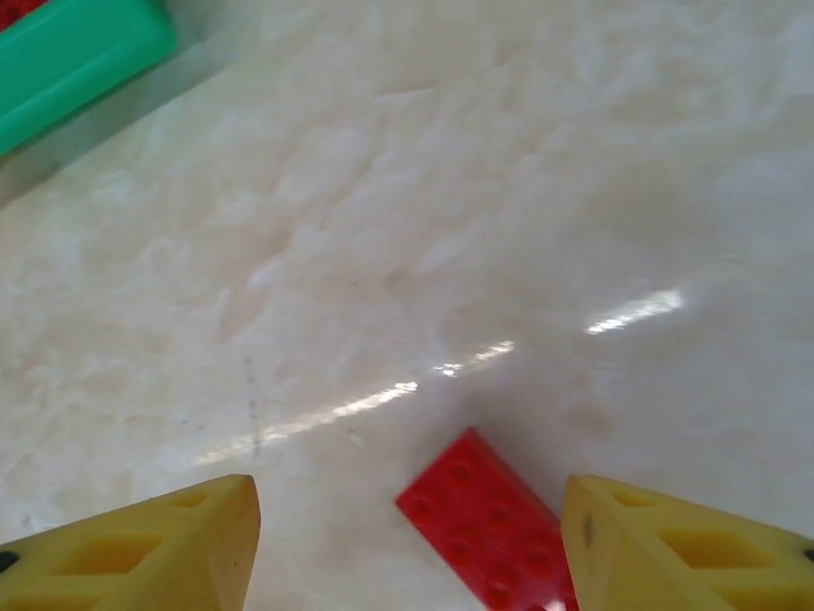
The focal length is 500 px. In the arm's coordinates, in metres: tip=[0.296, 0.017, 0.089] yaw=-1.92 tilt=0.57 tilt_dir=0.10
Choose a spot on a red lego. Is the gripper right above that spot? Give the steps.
Red lego: pixel (487, 525)
Going straight down, the gripper lands at: (466, 434)
Offset right in the image ≈ 0.007 m
Offset up in the image ≈ -0.028 m
Image right, in the arm's axes = (cos(yaw), sin(yaw)) = (cos(-1.92), sin(-1.92)) = (-0.342, -0.940)
Image up, in the arm's axes = (-sin(yaw), cos(yaw)) = (0.940, -0.342)
Move = offset right · image right + offset up · image up = 0.007 · (-0.342, -0.940) + (-0.028) · (0.940, -0.342) = (-0.029, 0.003) m
New position = tip + move = (0.296, 0.017) + (-0.029, 0.003) = (0.267, 0.020) m
Distance to move = √((-0.029)² + 0.003²) = 0.029 m
Lined up (within 0.02 m)? 0.029 ≥ 0.02, so no
